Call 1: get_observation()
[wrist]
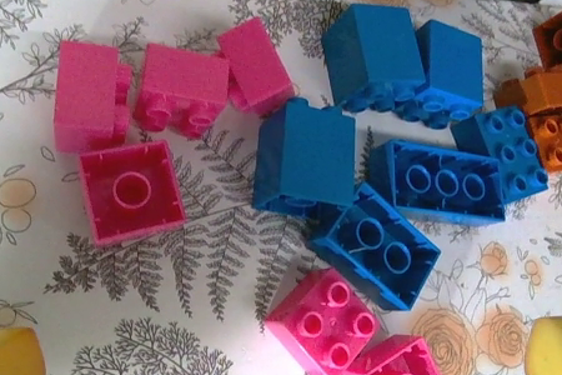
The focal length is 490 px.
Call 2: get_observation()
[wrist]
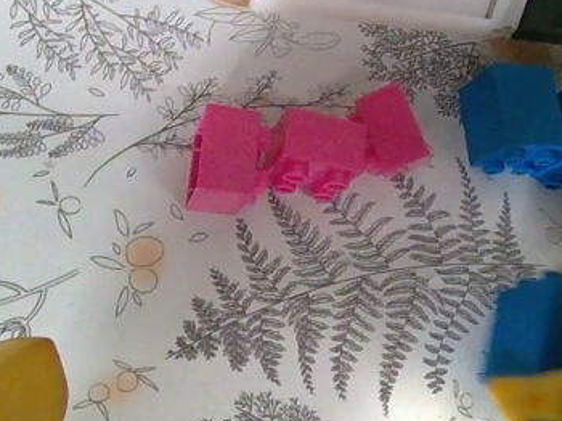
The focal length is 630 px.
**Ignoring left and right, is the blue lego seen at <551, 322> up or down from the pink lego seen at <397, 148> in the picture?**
down

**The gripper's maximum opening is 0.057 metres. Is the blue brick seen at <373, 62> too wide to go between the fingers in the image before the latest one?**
no

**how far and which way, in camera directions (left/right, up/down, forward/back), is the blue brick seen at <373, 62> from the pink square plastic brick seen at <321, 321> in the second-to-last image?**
0.026 metres right, 0.104 metres up, 0.032 metres forward

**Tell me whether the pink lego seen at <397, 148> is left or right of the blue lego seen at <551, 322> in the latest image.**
left

